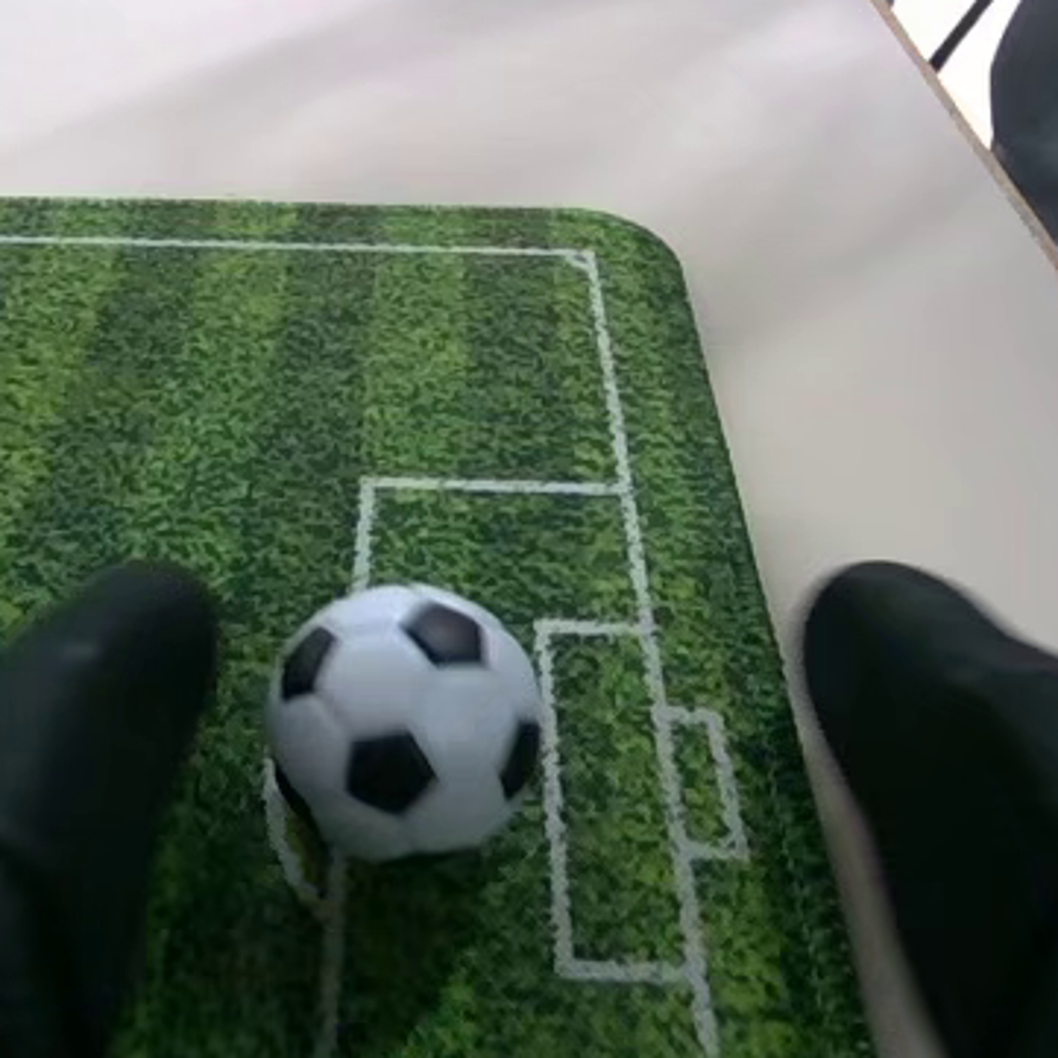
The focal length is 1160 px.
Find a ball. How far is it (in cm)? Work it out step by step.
Pixel: (405, 701)
Endpoints: (268, 723), (537, 723)
Size in pixels = 537 − 268 = 269 px
Actual size ≈ 2.2 cm
Distance = focal length × actual size ÷ size in pixels = 1160 × 2.2 ÷ 269 = 9.5 cm
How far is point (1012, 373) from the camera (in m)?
0.150
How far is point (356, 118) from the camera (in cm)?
20.3
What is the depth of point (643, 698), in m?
0.112
